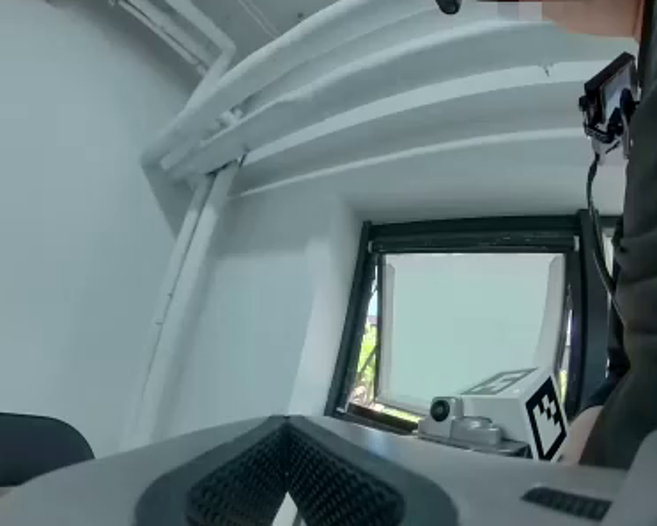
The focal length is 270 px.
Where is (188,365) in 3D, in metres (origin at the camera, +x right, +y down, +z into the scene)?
(-0.763, 0.567, 1.282)

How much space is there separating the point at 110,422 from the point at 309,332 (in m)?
1.48

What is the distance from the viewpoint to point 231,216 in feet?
5.32

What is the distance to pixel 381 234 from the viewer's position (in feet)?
4.33

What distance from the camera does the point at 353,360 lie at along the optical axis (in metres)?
1.12

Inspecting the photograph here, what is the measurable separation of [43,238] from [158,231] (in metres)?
0.69

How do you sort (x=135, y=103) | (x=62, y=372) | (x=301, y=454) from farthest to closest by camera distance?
(x=135, y=103)
(x=62, y=372)
(x=301, y=454)

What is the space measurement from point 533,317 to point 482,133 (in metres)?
0.76

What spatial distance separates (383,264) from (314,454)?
1.27 meters

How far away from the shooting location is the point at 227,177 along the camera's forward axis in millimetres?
1409

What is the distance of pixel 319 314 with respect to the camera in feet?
3.42

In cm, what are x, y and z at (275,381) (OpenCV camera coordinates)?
(-20.0, 46.7, 97.4)

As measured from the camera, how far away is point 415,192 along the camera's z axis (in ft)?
3.59

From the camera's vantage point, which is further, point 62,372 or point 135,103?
point 135,103

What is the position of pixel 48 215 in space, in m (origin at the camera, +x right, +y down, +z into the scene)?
(-1.480, -0.303, 0.982)

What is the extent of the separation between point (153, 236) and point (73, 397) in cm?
112.3

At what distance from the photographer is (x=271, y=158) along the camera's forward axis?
139.3 centimetres

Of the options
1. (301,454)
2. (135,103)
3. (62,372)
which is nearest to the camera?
(301,454)

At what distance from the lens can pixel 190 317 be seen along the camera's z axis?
1.39 metres

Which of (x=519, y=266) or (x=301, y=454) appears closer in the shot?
(x=301, y=454)

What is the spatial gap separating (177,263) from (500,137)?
61.13 inches

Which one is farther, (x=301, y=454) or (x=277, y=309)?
(x=277, y=309)

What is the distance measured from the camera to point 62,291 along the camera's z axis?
1039 mm
